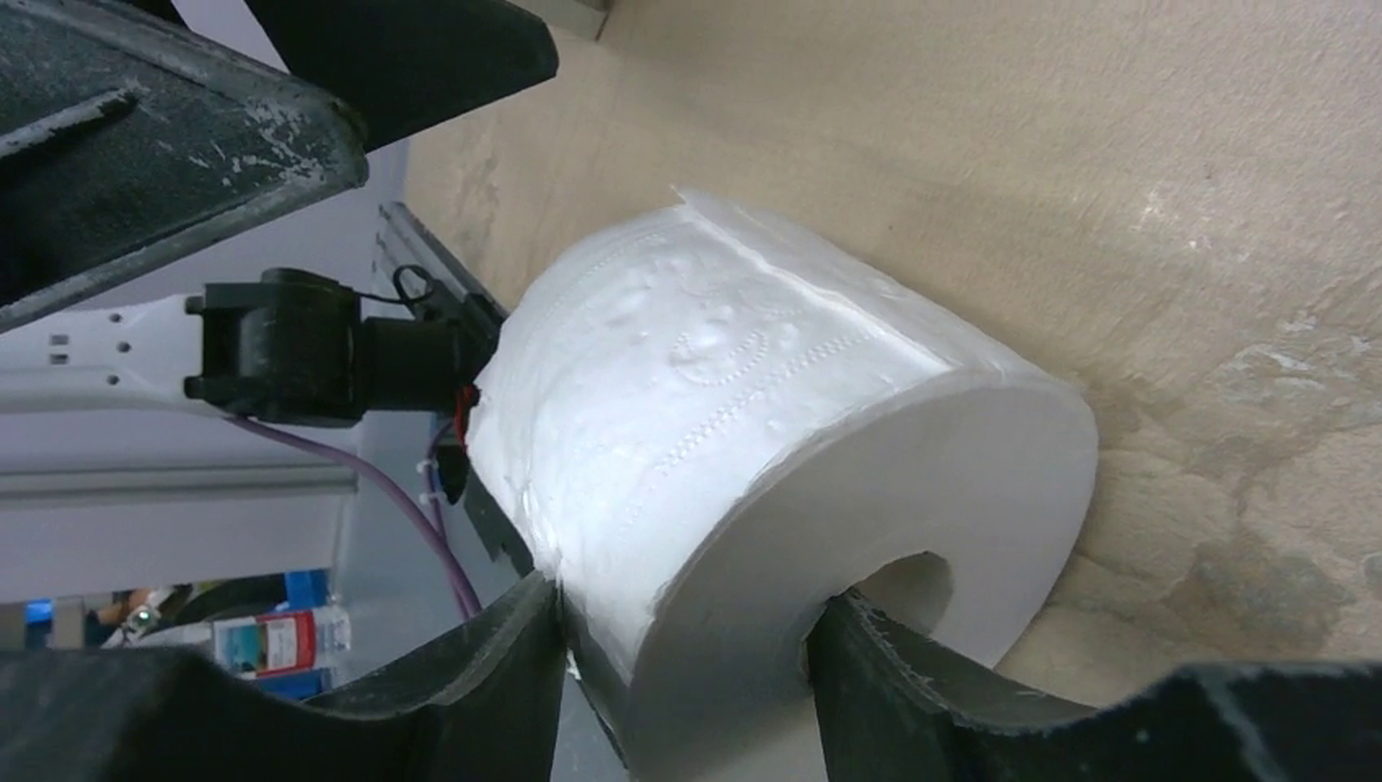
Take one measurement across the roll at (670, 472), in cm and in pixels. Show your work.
Real size ≈ 13.9 cm
Edge pixels: (488, 367), (996, 662)
Size in the image = √((996 − 488)² + (662 − 367)²) = 587 px
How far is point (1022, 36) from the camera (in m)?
0.180
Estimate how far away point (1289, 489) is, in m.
0.135
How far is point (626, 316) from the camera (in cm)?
13.9
